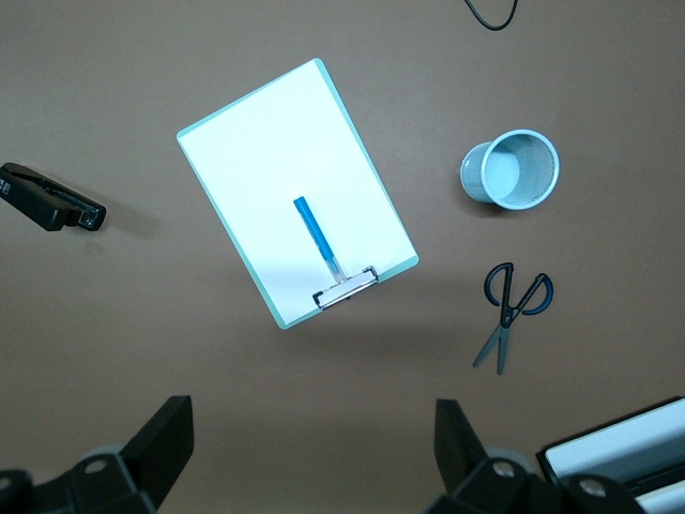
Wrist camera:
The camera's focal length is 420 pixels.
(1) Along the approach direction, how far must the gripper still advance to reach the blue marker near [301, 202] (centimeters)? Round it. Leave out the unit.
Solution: 41
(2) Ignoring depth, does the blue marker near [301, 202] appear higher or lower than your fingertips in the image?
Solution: higher
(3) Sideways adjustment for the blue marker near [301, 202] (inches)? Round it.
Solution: left: 2
